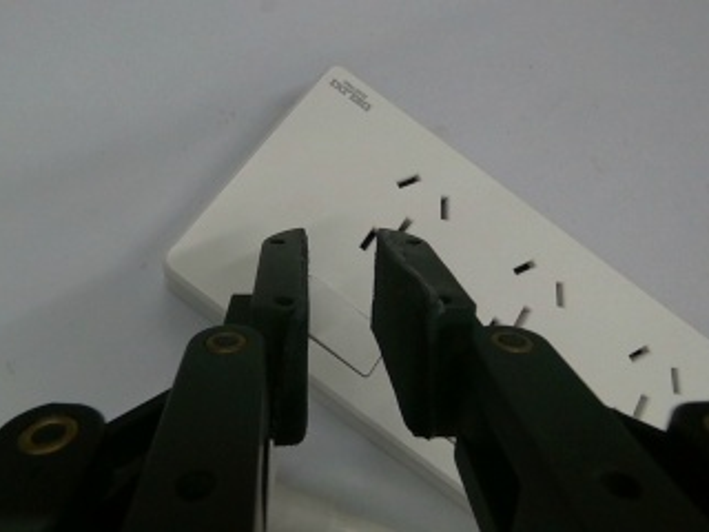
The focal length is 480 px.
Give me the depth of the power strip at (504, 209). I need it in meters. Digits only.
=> 0.154
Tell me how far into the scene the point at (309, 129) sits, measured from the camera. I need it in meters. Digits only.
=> 0.145
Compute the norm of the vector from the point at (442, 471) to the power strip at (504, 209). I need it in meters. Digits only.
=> 0.079
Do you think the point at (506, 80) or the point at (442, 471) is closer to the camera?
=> point at (442, 471)
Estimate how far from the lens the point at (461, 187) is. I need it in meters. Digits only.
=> 0.153
